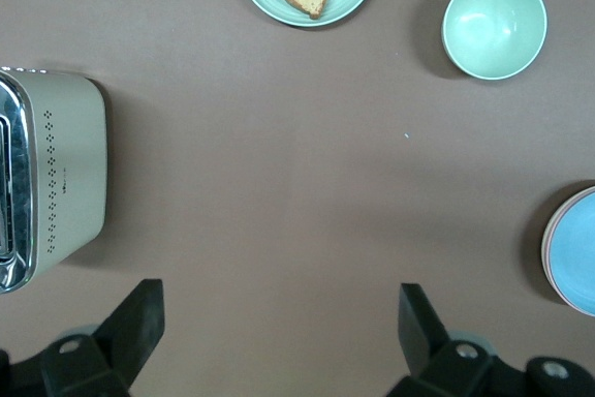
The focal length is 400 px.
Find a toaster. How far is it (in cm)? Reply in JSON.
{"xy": [38, 118], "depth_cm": 43.2}
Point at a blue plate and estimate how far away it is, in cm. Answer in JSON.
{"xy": [591, 242], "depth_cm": 59.1}
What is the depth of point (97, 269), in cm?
61.5
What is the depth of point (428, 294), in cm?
61.9
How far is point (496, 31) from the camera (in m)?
0.551
